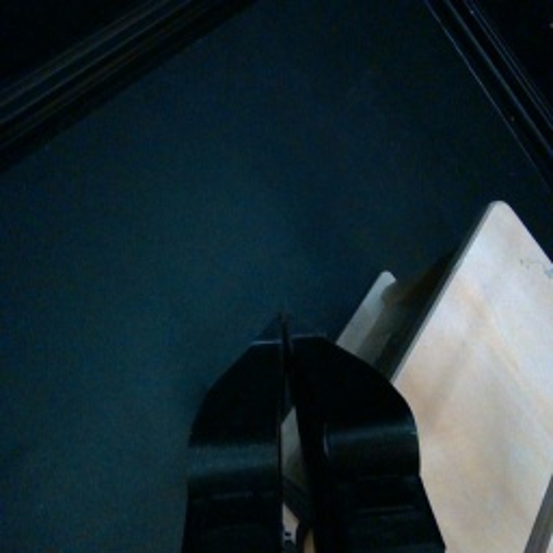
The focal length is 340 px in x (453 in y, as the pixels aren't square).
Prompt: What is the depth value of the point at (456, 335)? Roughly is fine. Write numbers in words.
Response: thirteen centimetres

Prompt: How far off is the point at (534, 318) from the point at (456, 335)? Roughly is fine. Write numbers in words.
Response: four centimetres

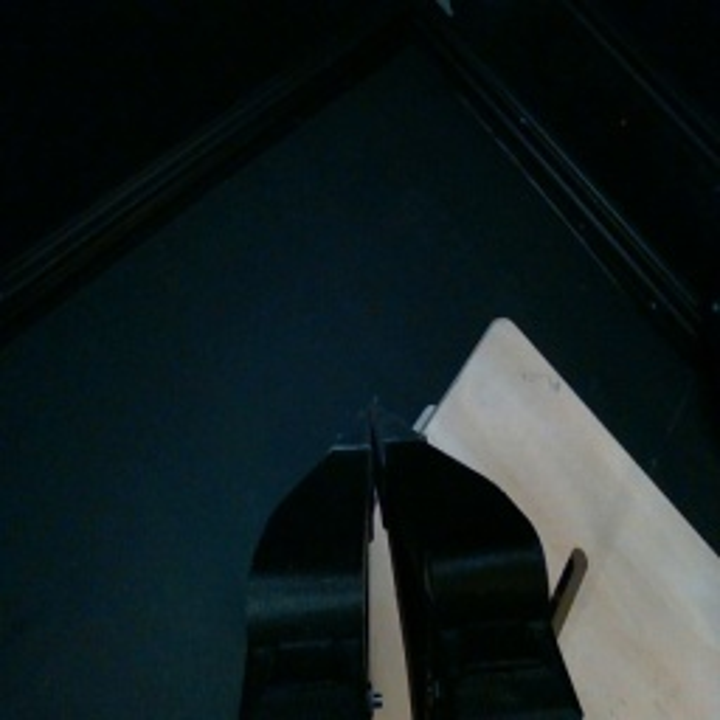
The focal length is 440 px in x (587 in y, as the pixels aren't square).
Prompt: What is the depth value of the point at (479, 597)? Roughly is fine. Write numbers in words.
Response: seven centimetres

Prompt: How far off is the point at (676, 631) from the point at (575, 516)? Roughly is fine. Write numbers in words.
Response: five centimetres

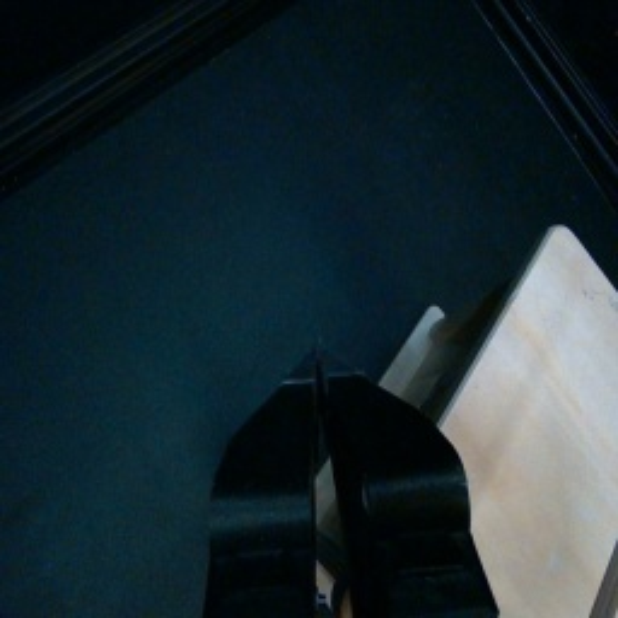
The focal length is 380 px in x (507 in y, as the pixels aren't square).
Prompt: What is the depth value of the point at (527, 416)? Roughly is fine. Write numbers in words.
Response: thirteen centimetres

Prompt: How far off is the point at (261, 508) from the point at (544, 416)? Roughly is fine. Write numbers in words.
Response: eleven centimetres

